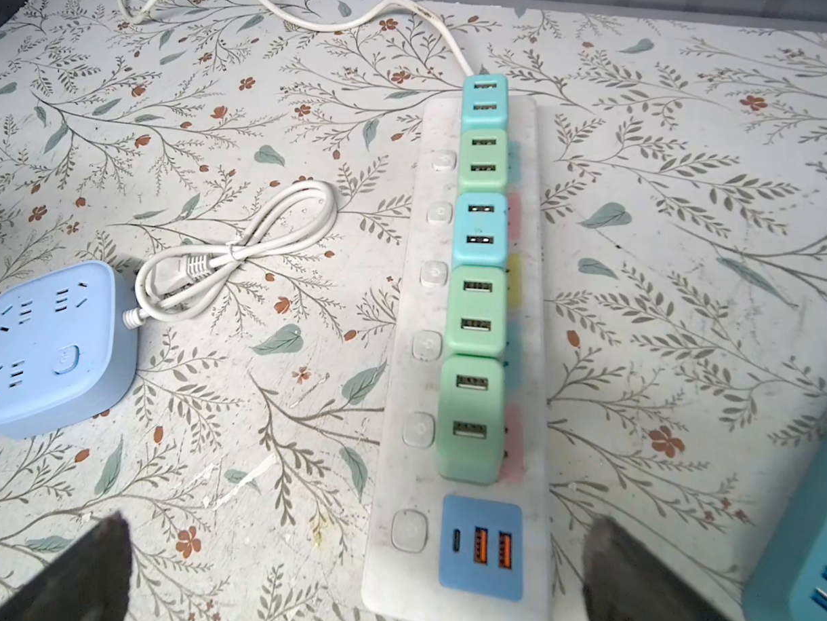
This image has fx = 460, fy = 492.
Setting something down next to the white power strip but not between the white power strip and the blue square socket block at [51, 350], which side of the white power strip should it go, left or right?
=> right
Is the gripper's left side, from the camera's view, the side facing the blue square socket block at [51, 350]?
=> yes
